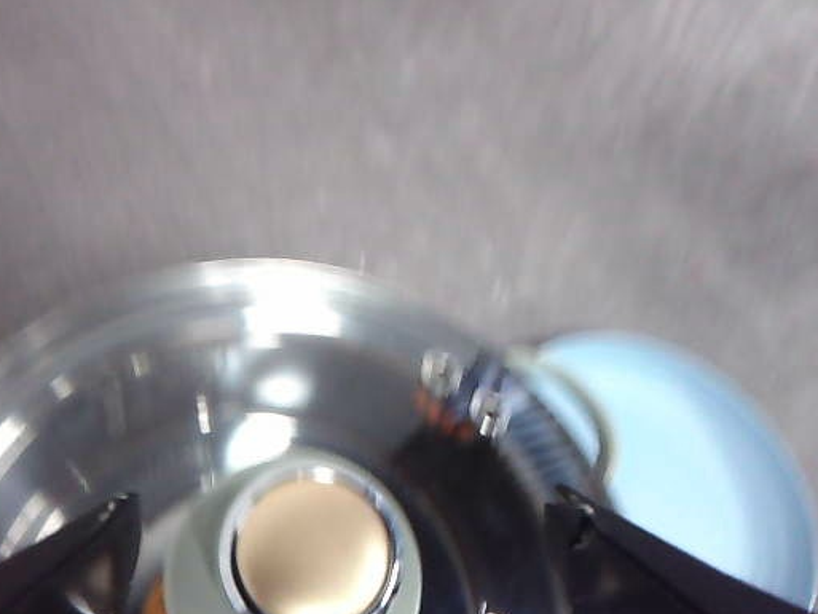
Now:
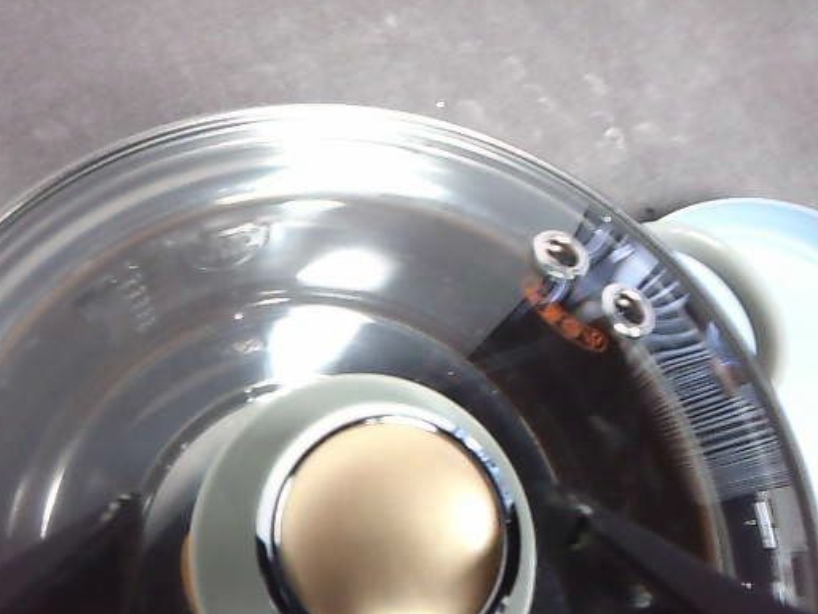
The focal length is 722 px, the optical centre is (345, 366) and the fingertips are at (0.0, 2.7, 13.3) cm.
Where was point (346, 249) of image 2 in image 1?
[286, 374]
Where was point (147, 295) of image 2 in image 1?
[130, 406]
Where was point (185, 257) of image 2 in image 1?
[162, 380]
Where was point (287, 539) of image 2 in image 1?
[243, 561]
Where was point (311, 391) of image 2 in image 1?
[257, 465]
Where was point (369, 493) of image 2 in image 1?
[296, 526]
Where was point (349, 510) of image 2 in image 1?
[285, 538]
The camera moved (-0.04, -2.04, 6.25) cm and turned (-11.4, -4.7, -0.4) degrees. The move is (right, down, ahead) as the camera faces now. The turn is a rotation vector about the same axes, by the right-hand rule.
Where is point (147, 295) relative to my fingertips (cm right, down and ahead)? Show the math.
Match in image 1: (130, 406)
Lens distortion: small
Corrected for the turn = (130, 406) rotated by (11.4, 4.7, 0.4) degrees = (192, 261)
Shift in x = 192 − 147 = 45 px
Pixels from centre = 192 − 345 = -153 px
Depth = (focal length × move right − pixels from centre × move ahead) ÷ shift = (722 × (-0.04) − (-153) × 6.25) ÷ 45 = (-28.88 − (-956.25)) ÷ 45 = 927.37 ÷ 45 = 20.6 cm
Right of the camera = (x − centre x) × depth ÷ focal length = (147 − 345) × 20.6 ÷ 722 = -5.6 cm
Down from the camera = (y − centre y) × depth ÷ focal length = (295 − 366) × 20.6 ÷ 722 = -2.0 cm
Offset = (right, down, depth) − fingertips = (-5.6, -2.0, 20.6) − (0.0, 2.7, 13.3) = (-5.6, -4.7, 7.3) cm
Between the fingers? no
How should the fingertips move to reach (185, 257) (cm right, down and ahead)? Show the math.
Match in image 1: (162, 380)
Lens distortion: small
Corrected for the turn = (162, 380) rotated by (11.4, 4.7, 0.4) degrees = (222, 235)
Shift in x = 222 − 185 = 37 px
Pixels from centre = 222 − 345 = -123 px
Depth = (focal length × move right − pixels from centre × move ahead) ÷ shift = (722 × (-0.04) − (-123) × 6.25) ÷ 37 = (-28.88 − (-768.75)) ÷ 37 = 739.87 ÷ 37 = 20.0 cm
Right of the camera = (x − centre x) × depth ÷ focal length = (185 − 345) × 20.0 ÷ 722 = -4.4 cm
Down from the camera = (y − centre y) × depth ÷ focal length = (257 − 366) × 20.0 ÷ 722 = -3.0 cm
Offset = (right, down, depth) − fingertips = (-4.4, -3.0, 20.0) − (0.0, 2.7, 13.3) = (-4.4, -5.7, 6.7) cm
Between the fingers? no
